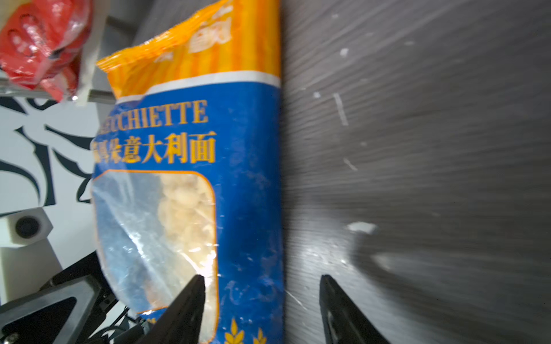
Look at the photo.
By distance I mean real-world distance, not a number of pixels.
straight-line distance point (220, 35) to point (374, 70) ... 3 inches.
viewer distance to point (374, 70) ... 3 inches.
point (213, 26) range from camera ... 4 inches.
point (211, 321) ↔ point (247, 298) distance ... 1 inch.
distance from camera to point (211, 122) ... 4 inches.
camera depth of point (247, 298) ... 4 inches.
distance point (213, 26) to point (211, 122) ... 2 inches.
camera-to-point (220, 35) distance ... 4 inches.
